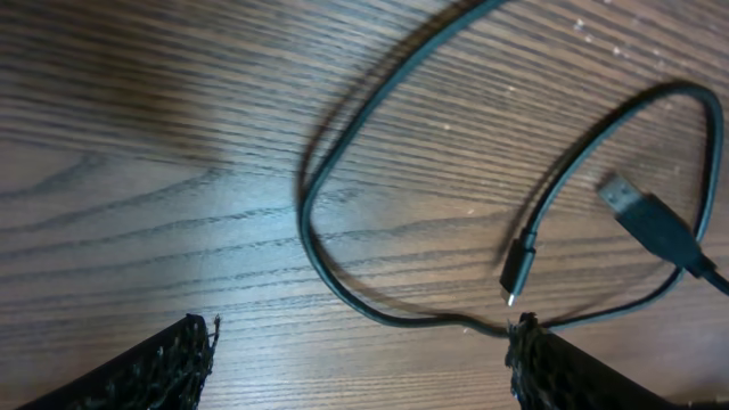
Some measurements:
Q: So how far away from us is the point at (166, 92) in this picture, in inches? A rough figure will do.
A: 4
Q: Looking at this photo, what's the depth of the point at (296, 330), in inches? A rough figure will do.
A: 7
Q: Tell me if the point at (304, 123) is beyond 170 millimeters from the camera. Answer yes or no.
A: no
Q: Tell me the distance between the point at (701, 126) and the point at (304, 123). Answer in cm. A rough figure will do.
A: 16
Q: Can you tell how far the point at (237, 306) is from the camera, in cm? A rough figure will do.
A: 15
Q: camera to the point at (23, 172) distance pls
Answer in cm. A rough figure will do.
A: 10
